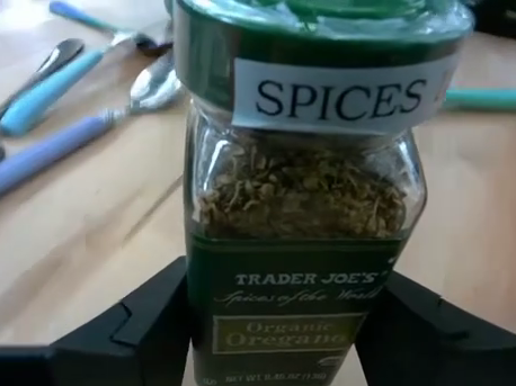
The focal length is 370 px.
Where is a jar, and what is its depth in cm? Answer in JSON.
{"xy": [316, 77], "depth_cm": 5.0}
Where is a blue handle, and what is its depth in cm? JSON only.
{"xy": [25, 163], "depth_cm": 18.1}
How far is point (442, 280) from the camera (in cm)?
16.4
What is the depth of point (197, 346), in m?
0.088
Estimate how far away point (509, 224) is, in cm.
19.6
